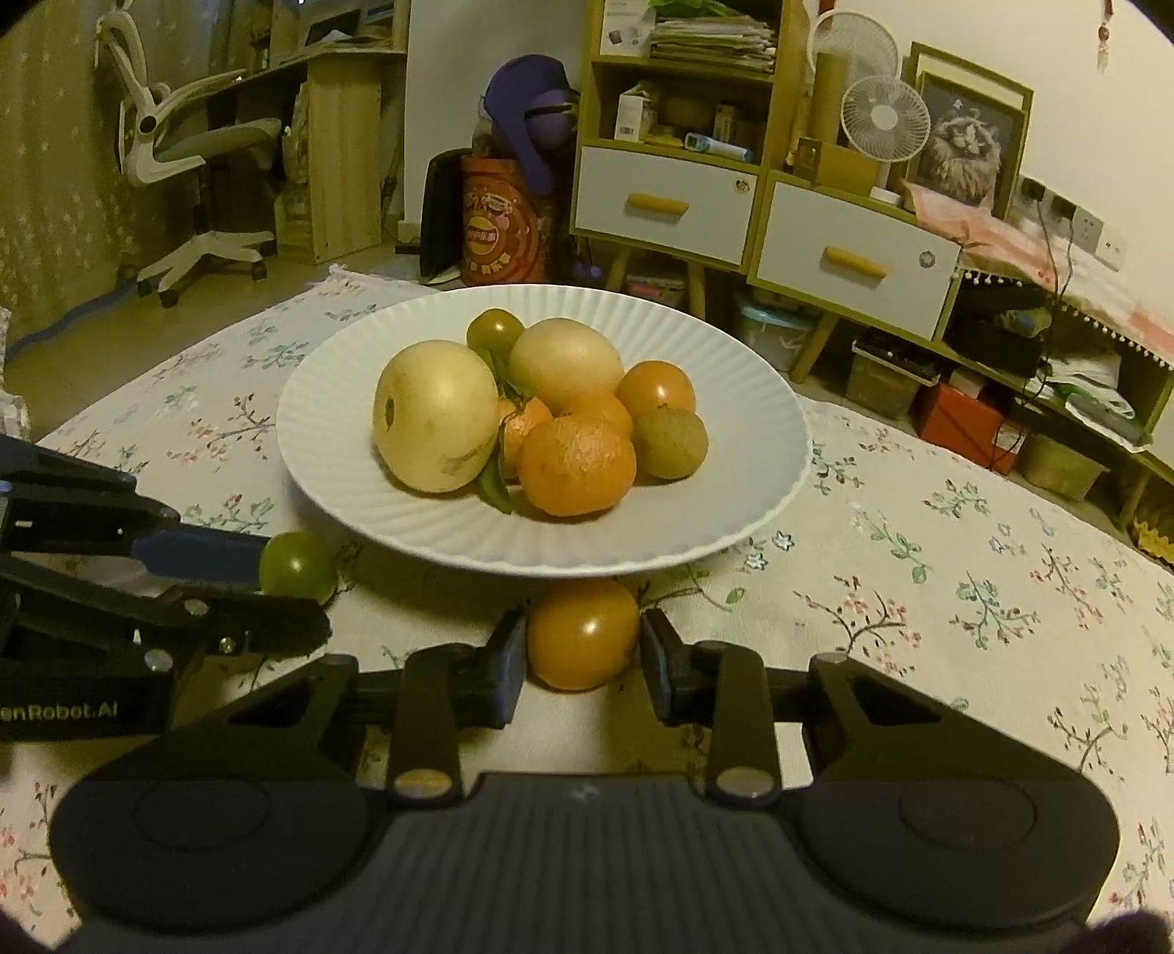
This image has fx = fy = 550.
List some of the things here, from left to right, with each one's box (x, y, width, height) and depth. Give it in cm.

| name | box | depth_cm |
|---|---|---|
| white plate | [277, 285, 535, 293] | 20.0 |
| pale yellow round fruit | [372, 341, 128, 153] | 16.1 |
| red bucket | [462, 156, 92, 129] | 119.2 |
| orange tangerine | [499, 398, 54, 81] | 20.0 |
| pale yellow round fruit | [509, 318, 115, 97] | 21.8 |
| orange tangerine | [518, 415, 119, 102] | 16.8 |
| orange tangerine | [560, 390, 73, 49] | 20.8 |
| green round fruit | [632, 407, 77, 74] | 19.3 |
| white electric fan | [841, 76, 90, 107] | 74.1 |
| red box | [914, 382, 113, 94] | 89.6 |

